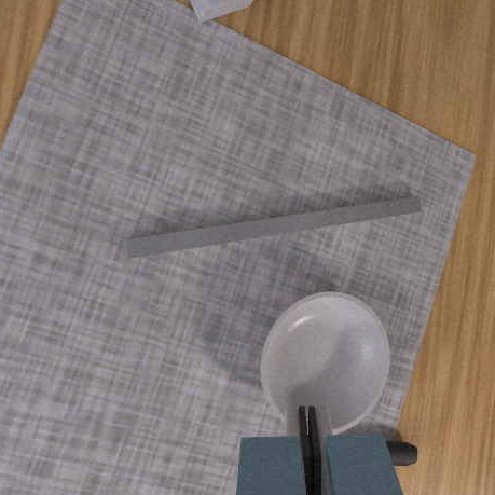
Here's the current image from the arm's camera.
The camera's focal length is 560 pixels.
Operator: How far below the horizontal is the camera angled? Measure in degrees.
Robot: approx. 72 deg
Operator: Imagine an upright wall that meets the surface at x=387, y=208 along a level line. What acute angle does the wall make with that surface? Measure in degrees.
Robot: approx. 90 deg
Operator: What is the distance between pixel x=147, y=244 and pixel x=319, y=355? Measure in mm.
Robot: approx. 124 millimetres
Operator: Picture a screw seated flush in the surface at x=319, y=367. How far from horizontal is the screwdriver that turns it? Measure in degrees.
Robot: approx. 90 deg
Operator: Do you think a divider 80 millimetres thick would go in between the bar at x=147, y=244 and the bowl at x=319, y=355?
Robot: no
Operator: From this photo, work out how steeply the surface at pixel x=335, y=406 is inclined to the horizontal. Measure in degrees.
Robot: approx. 43 deg
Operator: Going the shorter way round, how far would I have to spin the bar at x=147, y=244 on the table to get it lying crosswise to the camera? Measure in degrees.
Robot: approx. 9 deg
